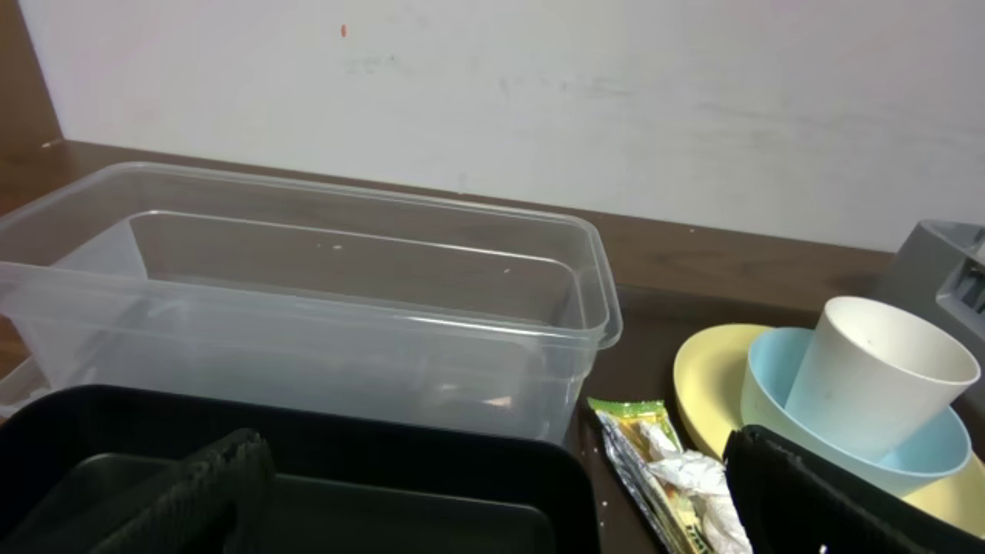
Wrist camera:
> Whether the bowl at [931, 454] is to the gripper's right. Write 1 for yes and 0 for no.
1
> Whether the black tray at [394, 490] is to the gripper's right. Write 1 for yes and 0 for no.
0
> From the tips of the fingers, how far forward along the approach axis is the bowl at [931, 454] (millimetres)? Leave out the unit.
135
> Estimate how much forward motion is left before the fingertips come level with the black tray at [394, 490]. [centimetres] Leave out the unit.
11.5
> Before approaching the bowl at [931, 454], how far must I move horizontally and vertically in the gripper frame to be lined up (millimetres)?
right 244; down 139
